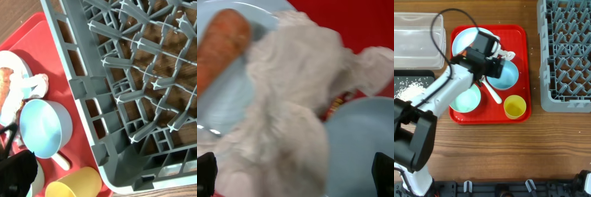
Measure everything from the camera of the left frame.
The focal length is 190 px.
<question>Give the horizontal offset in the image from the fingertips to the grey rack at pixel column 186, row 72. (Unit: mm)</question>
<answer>Close to 90 mm to the right.</answer>
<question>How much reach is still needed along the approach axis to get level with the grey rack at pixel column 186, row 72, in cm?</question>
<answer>20.2 cm more.</answer>
